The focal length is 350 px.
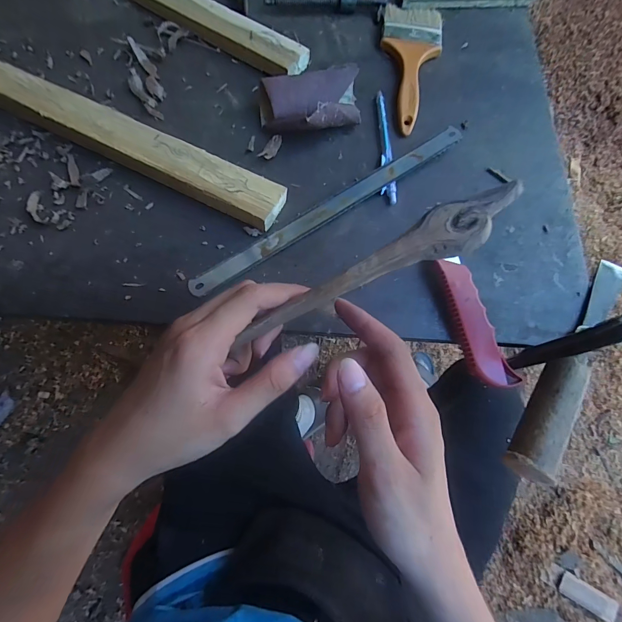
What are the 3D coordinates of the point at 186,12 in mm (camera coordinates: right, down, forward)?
(-145, -346, 409)

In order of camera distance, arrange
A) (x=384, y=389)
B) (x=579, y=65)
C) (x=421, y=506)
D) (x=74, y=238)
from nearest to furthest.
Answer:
(x=421, y=506), (x=384, y=389), (x=74, y=238), (x=579, y=65)

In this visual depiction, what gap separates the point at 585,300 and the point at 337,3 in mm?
441

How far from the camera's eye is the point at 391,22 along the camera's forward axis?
1.393 ft

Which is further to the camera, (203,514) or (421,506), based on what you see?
(203,514)

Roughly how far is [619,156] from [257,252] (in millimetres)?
1733

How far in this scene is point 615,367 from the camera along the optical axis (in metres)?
1.046

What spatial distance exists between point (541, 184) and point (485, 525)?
402mm

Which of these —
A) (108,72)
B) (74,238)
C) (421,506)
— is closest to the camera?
(421,506)

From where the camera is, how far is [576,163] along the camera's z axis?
4.530 feet

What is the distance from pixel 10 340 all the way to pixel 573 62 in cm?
210.9

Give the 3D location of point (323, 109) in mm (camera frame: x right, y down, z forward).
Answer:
(12, -192, 336)

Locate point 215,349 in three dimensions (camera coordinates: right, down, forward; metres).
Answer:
(-0.055, 0.022, 0.199)

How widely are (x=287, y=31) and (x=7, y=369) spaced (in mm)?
1149

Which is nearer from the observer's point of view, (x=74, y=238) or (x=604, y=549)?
(x=74, y=238)

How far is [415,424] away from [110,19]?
557 millimetres

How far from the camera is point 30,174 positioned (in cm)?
33.7

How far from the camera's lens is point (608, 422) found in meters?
1.002

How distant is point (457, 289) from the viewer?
0.974ft

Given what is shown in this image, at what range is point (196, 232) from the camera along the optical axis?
32.1cm

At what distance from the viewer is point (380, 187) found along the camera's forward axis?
1.125ft

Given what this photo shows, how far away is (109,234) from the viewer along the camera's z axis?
1.047 ft

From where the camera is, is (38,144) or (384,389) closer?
(384,389)
